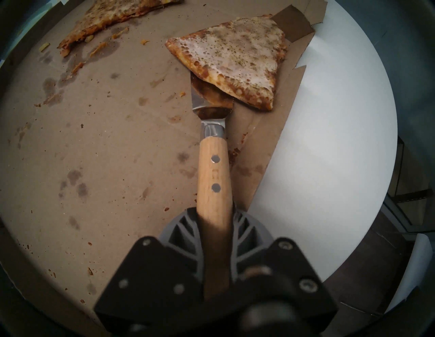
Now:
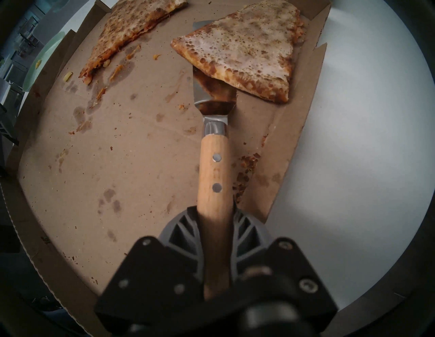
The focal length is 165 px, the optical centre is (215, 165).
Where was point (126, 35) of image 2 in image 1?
[116, 15]
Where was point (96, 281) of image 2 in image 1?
[54, 273]
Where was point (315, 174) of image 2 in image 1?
[283, 171]
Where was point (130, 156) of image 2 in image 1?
[103, 136]
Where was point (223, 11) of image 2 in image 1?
[216, 16]
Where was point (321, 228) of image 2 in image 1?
[287, 218]
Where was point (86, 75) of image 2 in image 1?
[65, 46]
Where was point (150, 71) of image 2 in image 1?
[136, 54]
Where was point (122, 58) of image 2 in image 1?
[107, 36]
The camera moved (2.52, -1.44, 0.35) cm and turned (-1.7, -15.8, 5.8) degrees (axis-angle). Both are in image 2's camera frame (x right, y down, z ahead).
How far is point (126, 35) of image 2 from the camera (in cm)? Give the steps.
Match in image 1: (116, 15)
Lens distortion: too large to triangulate
Depth: about 21.2 cm
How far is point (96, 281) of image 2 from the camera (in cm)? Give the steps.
Match in image 1: (54, 273)
Lens distortion: too large to triangulate
Depth: about 15.3 cm
